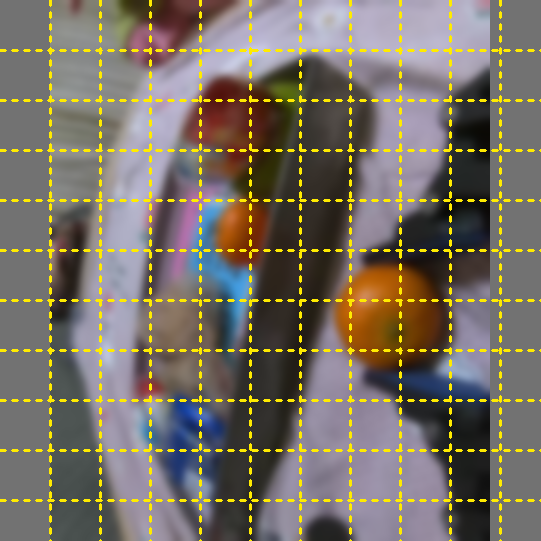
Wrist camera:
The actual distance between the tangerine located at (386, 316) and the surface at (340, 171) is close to 78 mm.
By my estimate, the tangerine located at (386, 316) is 93 mm from the camera.
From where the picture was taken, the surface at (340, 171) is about 139 mm away.
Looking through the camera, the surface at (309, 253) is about 137 mm away.
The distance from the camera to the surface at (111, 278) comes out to 616 mm.
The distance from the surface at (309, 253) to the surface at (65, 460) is 1042 mm.
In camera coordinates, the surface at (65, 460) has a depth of 675 mm.
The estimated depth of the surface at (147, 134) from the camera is 591 mm.
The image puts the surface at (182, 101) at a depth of 441 mm.
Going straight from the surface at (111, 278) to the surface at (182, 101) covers 396 mm.
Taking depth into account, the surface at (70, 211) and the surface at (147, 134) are 2109 mm apart.
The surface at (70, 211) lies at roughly 2152 mm from the camera.
